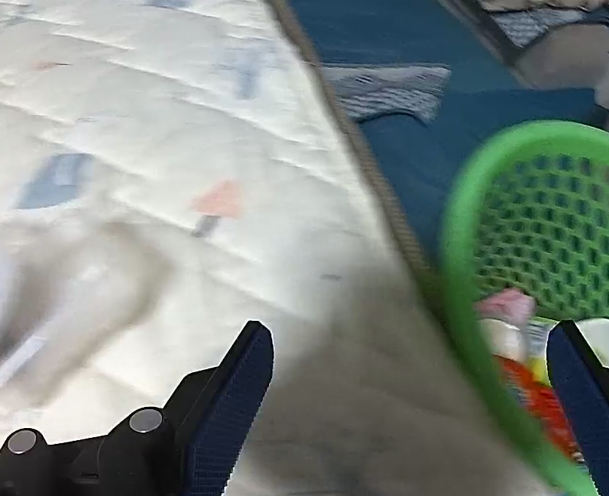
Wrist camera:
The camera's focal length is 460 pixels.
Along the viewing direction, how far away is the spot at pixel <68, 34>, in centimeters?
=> 30.0 cm, roughly.
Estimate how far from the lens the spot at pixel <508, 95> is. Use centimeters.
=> I'd estimate 79.2 cm.
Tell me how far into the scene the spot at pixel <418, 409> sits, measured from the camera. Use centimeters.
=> Approximately 18.4 cm.
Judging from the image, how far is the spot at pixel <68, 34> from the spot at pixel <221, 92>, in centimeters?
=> Close to 15.2 cm.
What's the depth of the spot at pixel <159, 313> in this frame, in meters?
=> Around 0.198 m.
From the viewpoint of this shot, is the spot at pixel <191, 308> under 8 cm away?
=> No
